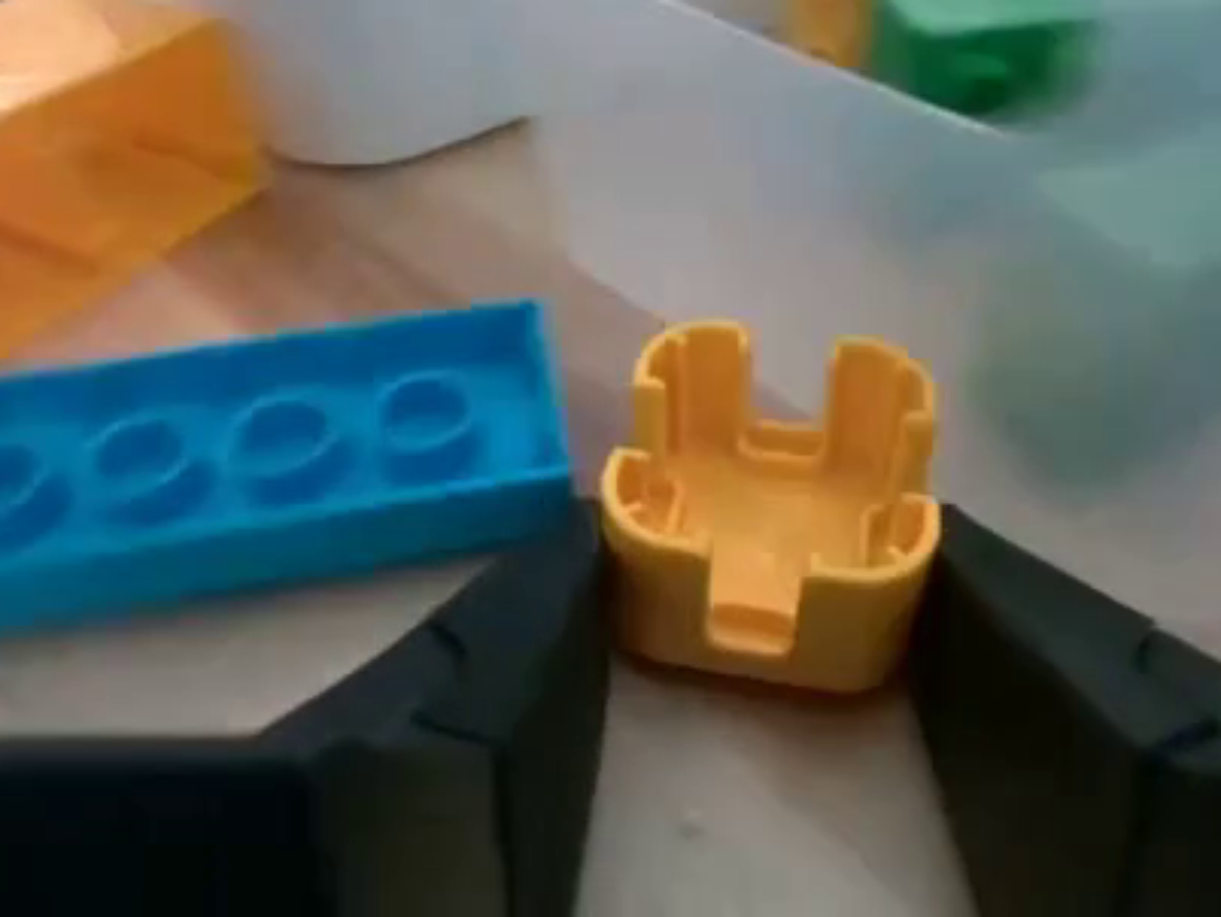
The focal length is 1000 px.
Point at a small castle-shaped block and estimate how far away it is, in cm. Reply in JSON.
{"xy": [769, 499], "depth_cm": 10.9}
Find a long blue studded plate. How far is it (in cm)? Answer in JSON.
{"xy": [119, 508], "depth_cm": 10.5}
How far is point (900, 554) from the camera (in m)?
0.093
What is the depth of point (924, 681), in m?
0.096
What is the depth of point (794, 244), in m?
0.115
